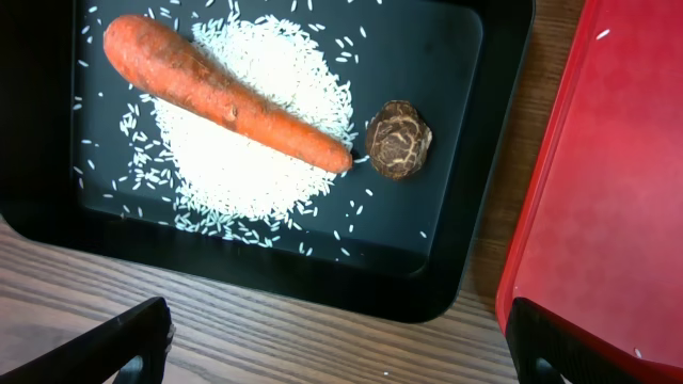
- Estimate how far the spot at column 376, row 186 lies from the spot at column 640, row 35 in the physical scene.
- 16.5 centimeters
- please estimate depth for the spot at column 376, row 186
- 21.5 centimeters
- Can you see whether the spot at column 139, row 355 or the spot at column 640, row 35 is farther from the camera?
- The spot at column 640, row 35
